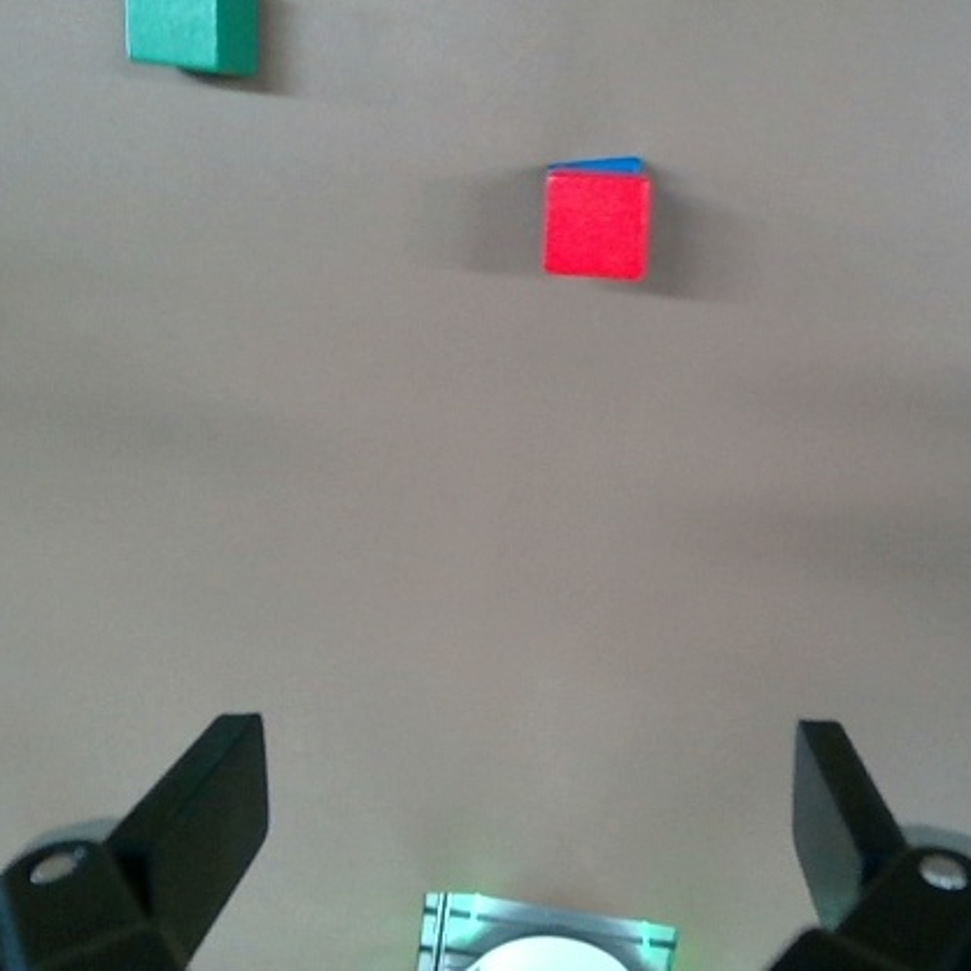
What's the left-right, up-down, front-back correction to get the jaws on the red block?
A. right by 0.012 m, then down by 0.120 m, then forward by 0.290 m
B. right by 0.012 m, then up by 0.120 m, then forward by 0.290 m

B

